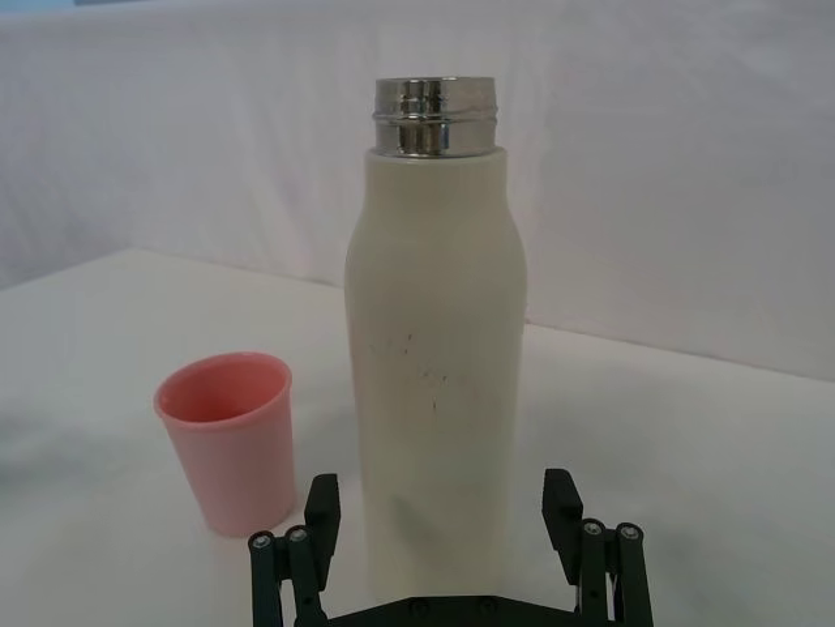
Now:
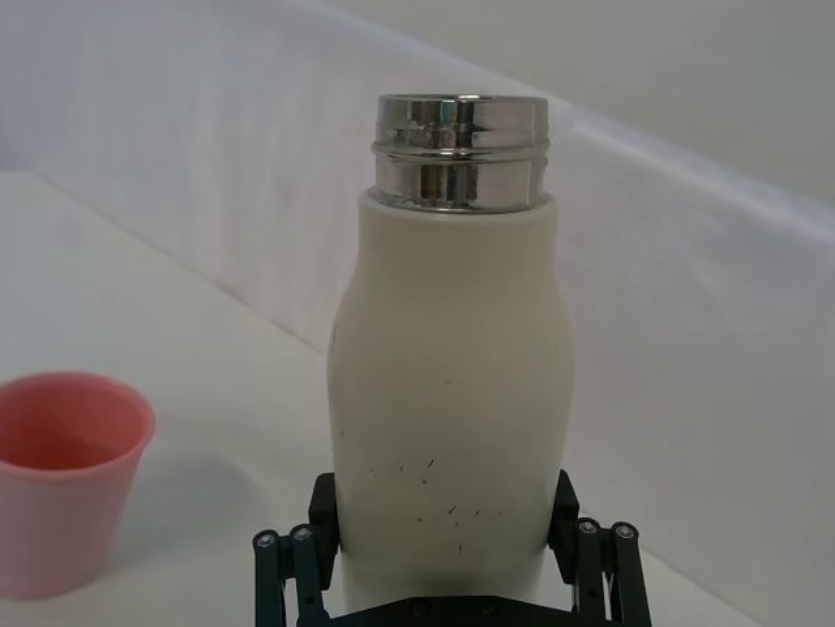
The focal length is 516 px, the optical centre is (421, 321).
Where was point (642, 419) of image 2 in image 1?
[748, 241]
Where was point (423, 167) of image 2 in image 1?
moved
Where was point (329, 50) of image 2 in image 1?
[320, 23]
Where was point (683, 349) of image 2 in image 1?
[766, 151]
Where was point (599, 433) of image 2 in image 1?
[708, 272]
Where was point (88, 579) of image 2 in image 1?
[288, 514]
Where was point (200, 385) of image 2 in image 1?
[323, 359]
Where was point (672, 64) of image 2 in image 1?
out of view
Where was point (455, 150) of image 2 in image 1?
moved
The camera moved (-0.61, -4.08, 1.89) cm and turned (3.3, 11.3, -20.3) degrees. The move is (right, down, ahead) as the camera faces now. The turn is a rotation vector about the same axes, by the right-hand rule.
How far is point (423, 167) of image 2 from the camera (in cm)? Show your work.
Match in image 1: it moved, so can't triangulate
Depth ≈ 10.3 cm
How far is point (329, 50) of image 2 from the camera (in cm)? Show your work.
Match in image 1: (320, 23)
Lens distortion: small
Corrected for the turn = (320, 23) rotated by (-3.3, -11.3, 20.3) degrees = (325, 16)
Disparity in y = 16 - 50 = -34 px
Pixels from centre = 16 - 321 = -305 px
Depth = (focal length * move down - pixels from centre * move ahead) / disparity = (516 * (-4.08) - (-305) * 1.89) / (-34) = (-2105.28 - (-576.45)) / (-34) = -1528.83 / (-34) = 45.0 cm
